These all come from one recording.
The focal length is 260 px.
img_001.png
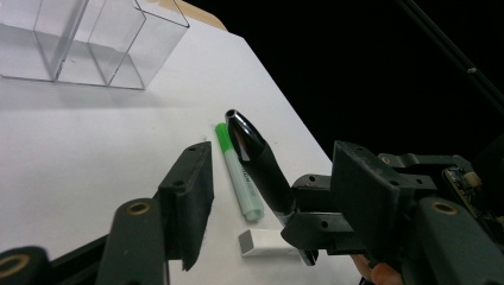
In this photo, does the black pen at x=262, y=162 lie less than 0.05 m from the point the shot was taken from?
no
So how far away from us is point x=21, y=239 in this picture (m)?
In camera coordinates, point x=21, y=239 has a depth of 0.138 m.
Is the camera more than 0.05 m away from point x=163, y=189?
yes
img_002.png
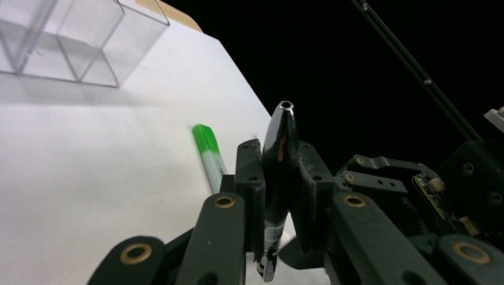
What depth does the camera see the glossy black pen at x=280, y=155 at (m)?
The glossy black pen at x=280, y=155 has a depth from the camera of 0.085 m.
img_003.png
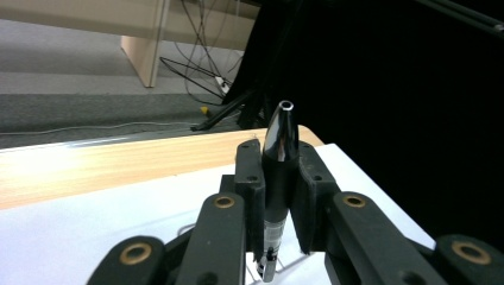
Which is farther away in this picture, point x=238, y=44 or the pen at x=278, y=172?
Of point x=238, y=44 and the pen at x=278, y=172, the one farther from the camera is point x=238, y=44.
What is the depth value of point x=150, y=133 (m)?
In camera coordinates, point x=150, y=133 has a depth of 1.405 m.
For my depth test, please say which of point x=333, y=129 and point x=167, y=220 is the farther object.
Of the pair point x=333, y=129 and point x=167, y=220, the one farther out is point x=333, y=129.
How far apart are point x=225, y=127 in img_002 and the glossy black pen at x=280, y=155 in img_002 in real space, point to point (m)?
Between point x=225, y=127 in img_002 and the glossy black pen at x=280, y=155 in img_002, the distance is 0.299 m.
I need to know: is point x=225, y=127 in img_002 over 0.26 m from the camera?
yes
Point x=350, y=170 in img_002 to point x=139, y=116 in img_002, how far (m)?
Measured in 3D, the distance from point x=350, y=170 in img_002 to point x=139, y=116 in img_002 is 0.204 m.
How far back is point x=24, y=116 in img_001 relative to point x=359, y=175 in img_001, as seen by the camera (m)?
Measured from the camera, point x=24, y=116 in img_001 sits behind point x=359, y=175 in img_001 by 0.094 m.
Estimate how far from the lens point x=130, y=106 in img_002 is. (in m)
Along the camera's viewing axis, point x=130, y=106 in img_002 is 0.257 m out.
